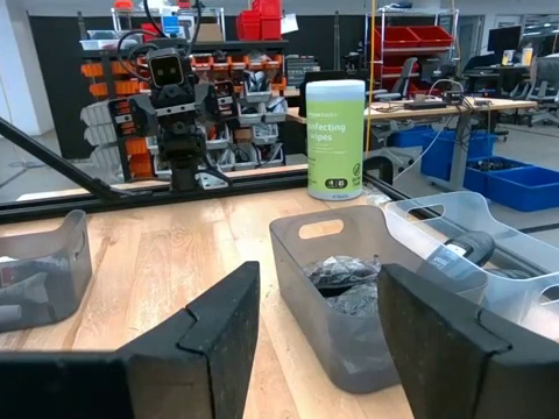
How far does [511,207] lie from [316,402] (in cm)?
294.4

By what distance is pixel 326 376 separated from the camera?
310mm

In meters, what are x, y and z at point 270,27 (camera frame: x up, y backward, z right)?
(1.061, -2.188, -0.051)

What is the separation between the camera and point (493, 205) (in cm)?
281.2

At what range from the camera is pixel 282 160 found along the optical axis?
252.1 centimetres

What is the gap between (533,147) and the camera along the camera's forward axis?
166.47 inches

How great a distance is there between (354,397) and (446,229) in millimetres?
266

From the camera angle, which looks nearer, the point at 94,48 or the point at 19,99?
the point at 94,48

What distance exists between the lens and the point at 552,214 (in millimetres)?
2592

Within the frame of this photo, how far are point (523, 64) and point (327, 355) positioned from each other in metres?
5.66

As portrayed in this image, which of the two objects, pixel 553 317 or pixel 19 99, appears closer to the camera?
pixel 553 317

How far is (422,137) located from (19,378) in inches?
150.51

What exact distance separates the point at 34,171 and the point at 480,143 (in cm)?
415.2

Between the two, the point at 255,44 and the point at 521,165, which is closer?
the point at 255,44

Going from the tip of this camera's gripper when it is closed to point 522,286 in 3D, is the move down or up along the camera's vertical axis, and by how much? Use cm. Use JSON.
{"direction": "down", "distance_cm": 3.9}

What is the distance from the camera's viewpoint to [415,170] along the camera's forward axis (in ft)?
11.69

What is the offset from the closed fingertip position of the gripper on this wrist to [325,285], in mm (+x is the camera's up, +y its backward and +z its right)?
(-55, -256, 34)

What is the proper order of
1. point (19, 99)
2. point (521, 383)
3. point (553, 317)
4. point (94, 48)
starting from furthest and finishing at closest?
point (19, 99) > point (94, 48) > point (553, 317) > point (521, 383)

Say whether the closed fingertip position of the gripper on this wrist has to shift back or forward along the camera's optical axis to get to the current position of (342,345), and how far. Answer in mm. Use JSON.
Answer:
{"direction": "forward", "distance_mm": 168}

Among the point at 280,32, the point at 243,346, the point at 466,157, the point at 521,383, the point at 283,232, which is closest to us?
the point at 521,383

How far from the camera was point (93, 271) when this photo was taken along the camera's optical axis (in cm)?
49.7

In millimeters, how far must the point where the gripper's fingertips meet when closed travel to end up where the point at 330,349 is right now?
203

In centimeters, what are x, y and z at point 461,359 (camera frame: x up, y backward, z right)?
(-2.6, -6.4, 3.1)

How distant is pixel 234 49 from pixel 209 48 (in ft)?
0.49

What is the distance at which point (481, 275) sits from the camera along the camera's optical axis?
0.965ft

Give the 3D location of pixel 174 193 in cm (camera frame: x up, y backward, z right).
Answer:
(3.0, -72.7, -20.4)

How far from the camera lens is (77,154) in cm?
365.4
